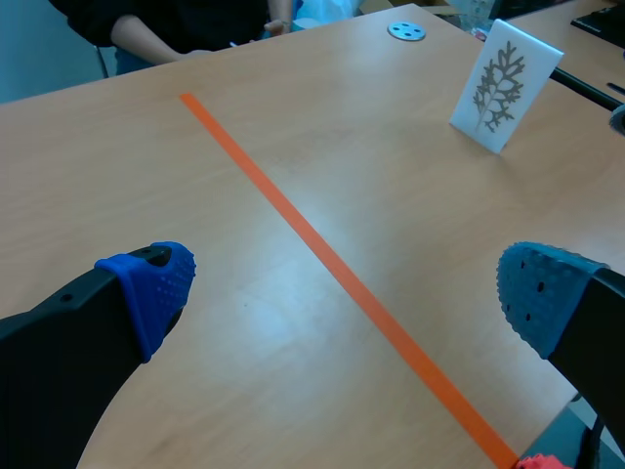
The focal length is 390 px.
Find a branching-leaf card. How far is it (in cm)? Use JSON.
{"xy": [503, 87], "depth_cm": 49.6}
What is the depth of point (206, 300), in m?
0.371
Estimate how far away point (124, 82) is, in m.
0.580
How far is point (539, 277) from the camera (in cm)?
9.3
